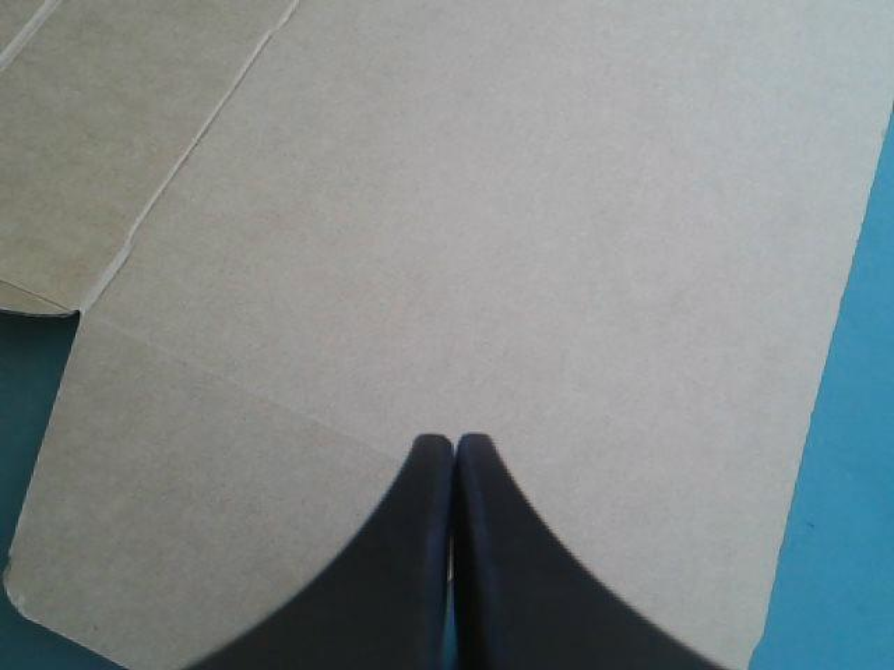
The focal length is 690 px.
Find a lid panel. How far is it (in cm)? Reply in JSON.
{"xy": [489, 210], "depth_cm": 30.1}
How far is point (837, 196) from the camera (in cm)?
31.8
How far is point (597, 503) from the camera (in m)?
0.264
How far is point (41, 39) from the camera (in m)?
0.310
